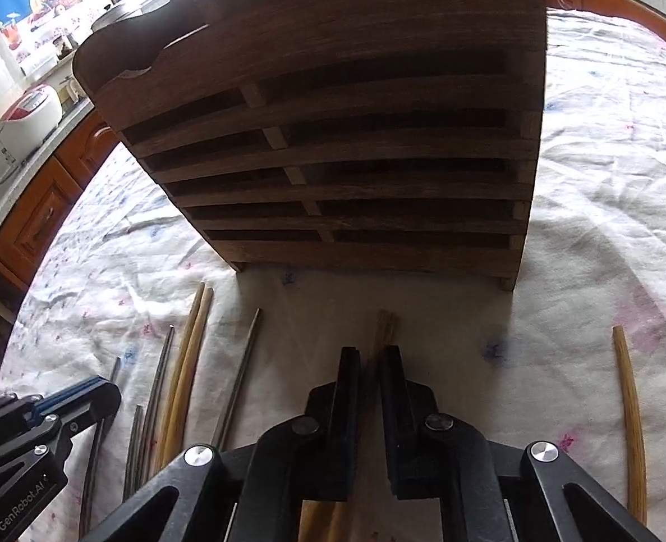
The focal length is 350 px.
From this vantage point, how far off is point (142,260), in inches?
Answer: Depth: 8.6 inches.
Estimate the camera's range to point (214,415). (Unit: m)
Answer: The camera is 0.134 metres from point (214,415).
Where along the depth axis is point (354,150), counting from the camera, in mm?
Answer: Maybe 91 millimetres.
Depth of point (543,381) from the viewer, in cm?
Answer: I'd estimate 10.0 centimetres.
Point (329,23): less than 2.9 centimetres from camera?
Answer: no
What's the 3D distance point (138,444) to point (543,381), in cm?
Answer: Straight line: 18.2 centimetres.
